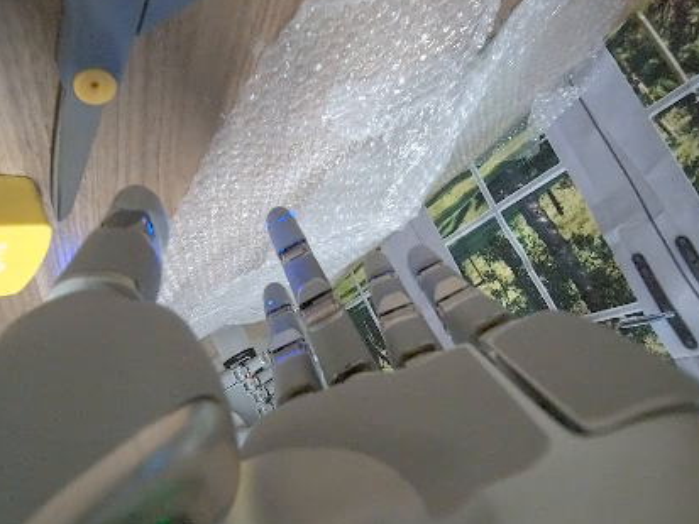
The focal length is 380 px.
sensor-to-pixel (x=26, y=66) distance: 5 inches
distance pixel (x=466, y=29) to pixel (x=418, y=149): 3 inches
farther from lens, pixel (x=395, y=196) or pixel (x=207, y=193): pixel (x=395, y=196)
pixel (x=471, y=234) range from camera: 28 inches
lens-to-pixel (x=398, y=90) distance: 11 inches
